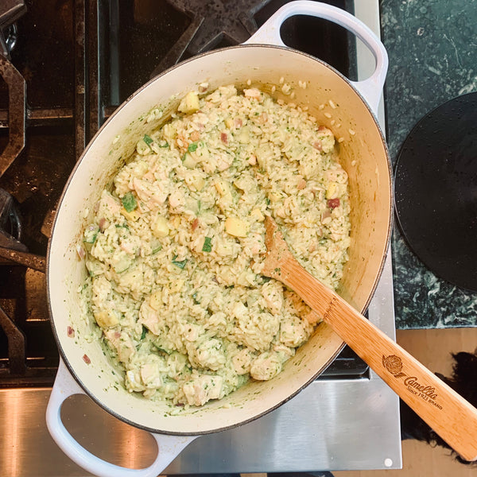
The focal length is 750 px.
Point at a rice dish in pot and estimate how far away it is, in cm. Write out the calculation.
Pixel: (215, 245)
Endpoints: (145, 395), (279, 102)
Span in the image = sqrt((279 - 145)^2 + (395 - 102)^2) = 322 px
Physical span ≈ 25.0 cm
Distance = focal length * physical span / span in the image = 750 * 25.0 / 322 = 58.2 cm
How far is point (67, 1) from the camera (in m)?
0.647
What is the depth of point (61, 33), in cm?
64.5
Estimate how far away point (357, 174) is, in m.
0.590
